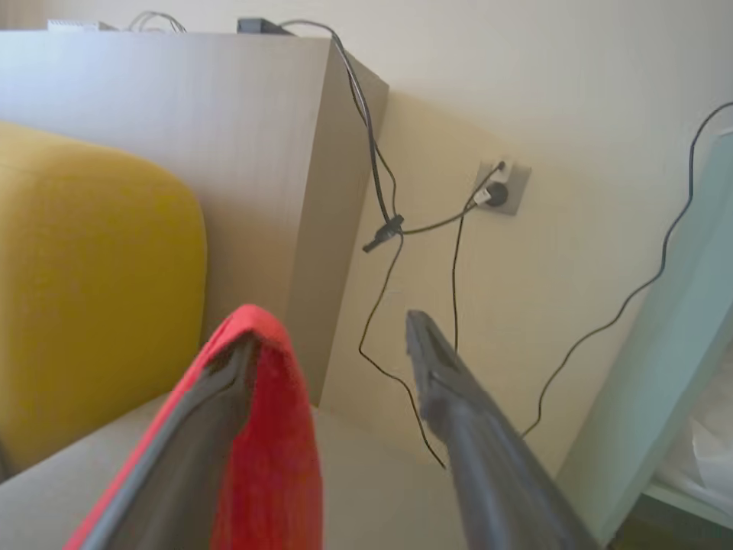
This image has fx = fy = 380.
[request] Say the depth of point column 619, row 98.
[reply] 61.3 cm
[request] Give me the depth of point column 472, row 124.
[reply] 67.9 cm
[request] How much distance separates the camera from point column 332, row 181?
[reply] 61.7 cm
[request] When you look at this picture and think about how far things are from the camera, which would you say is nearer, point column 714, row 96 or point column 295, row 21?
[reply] Point column 714, row 96
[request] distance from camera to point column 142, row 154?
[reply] 63.7 cm
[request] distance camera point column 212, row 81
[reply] 56.0 cm
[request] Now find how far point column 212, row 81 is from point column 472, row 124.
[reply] 44.7 cm
